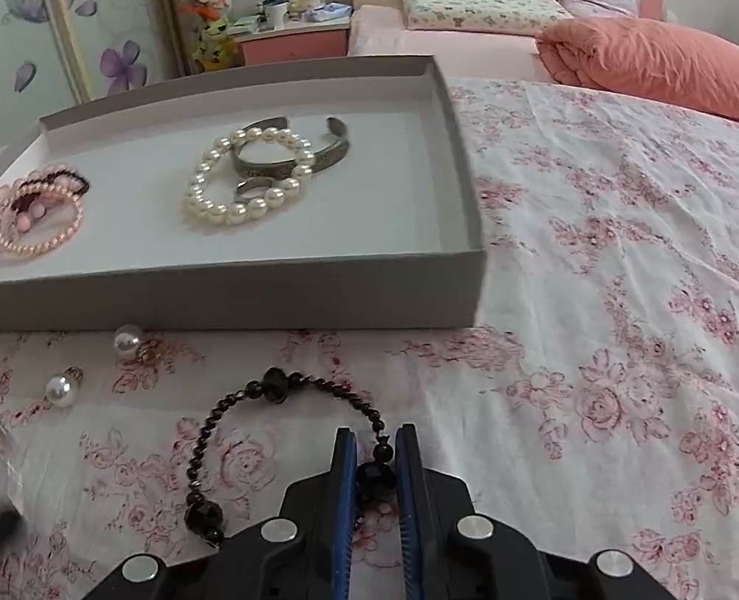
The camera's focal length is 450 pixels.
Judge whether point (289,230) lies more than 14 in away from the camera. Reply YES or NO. NO
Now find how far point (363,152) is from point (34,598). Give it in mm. Roughly 253 mm
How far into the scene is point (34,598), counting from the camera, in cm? Roughly 9.0 cm
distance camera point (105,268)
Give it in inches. Roughly 7.6 in
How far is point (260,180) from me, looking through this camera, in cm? Roughly 22.2 cm
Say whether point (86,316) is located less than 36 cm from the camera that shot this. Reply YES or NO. YES
